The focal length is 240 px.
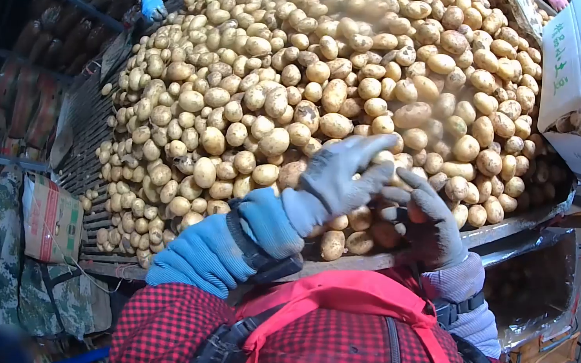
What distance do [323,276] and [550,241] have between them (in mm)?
519

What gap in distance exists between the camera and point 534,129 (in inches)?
12.13

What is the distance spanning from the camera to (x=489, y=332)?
0.231 metres

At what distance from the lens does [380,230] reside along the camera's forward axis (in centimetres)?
40.4

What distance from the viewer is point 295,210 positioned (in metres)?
0.287

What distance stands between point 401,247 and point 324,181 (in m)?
0.218

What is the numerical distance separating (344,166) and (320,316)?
24.8 centimetres

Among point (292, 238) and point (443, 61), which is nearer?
point (292, 238)

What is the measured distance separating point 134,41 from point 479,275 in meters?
1.353

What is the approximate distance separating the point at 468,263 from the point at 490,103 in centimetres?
30.5

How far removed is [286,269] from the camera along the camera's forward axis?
312 mm

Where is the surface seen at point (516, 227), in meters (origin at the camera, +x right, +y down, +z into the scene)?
(0.438, 0.090, 0.308)

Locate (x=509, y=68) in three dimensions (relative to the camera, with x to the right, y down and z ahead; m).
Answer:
(0.448, -0.244, 0.302)

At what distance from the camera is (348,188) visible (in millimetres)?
273

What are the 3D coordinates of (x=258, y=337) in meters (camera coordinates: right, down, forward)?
(-0.030, 0.128, 0.169)

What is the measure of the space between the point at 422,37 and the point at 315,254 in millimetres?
506

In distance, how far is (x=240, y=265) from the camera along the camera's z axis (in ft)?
0.906

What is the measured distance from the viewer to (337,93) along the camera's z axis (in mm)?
430

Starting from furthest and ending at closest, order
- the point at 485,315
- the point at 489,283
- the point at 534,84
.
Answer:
the point at 489,283
the point at 534,84
the point at 485,315

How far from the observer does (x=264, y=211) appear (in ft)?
0.882

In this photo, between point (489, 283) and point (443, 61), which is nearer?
point (443, 61)

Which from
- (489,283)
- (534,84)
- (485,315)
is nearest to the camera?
(485,315)

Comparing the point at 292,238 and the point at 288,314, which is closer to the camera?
the point at 288,314
